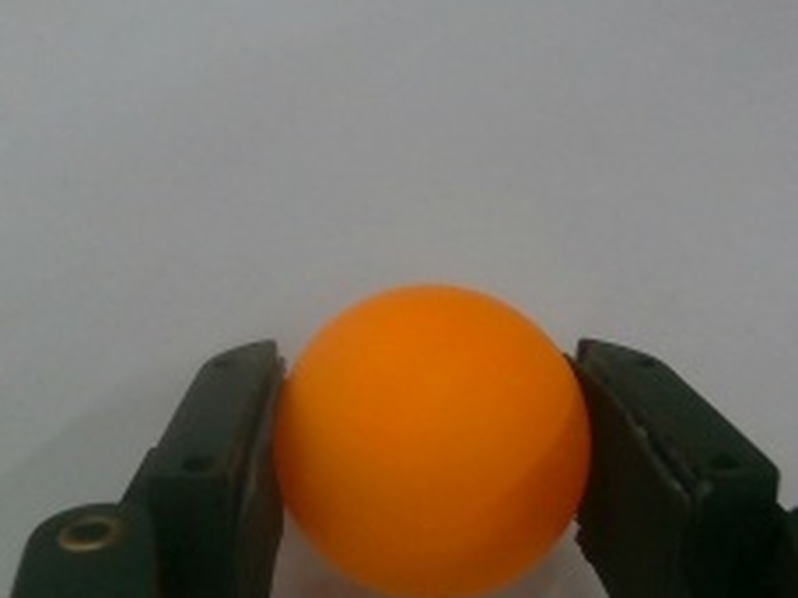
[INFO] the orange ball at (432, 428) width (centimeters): 3.3
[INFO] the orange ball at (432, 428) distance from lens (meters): 0.070
